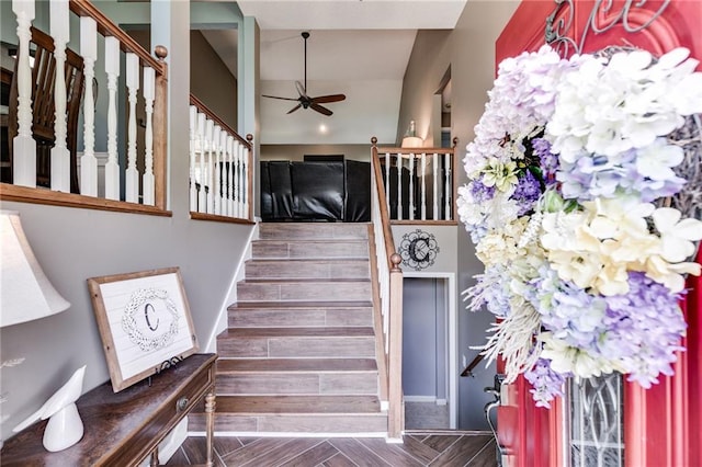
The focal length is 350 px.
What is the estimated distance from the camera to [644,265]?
1.68ft

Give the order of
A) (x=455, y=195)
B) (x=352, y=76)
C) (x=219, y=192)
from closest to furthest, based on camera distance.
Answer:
(x=219, y=192), (x=455, y=195), (x=352, y=76)

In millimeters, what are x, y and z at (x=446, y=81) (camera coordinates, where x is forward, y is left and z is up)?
(4738, -1303, 2062)

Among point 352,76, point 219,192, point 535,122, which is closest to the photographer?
point 535,122

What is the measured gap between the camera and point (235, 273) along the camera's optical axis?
309 centimetres

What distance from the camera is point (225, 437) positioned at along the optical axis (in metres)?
2.20

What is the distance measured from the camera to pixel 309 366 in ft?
8.14

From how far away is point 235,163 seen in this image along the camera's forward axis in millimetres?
3273

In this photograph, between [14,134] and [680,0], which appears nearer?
[680,0]

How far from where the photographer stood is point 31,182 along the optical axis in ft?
3.97

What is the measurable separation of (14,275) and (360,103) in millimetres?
8732

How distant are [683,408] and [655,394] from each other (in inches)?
1.7

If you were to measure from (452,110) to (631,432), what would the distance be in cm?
399

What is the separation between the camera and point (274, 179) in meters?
4.68

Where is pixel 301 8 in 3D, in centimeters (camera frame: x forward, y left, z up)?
(374, 53, 241)

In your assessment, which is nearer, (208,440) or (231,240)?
(208,440)

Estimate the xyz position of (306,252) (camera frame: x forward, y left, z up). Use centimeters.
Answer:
(352, 45, -19)

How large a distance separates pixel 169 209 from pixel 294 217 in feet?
9.04

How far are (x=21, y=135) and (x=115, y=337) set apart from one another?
80cm

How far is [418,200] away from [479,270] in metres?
1.77

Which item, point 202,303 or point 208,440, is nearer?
point 208,440

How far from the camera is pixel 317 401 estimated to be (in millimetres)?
2334

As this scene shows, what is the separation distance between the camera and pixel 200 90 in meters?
5.78
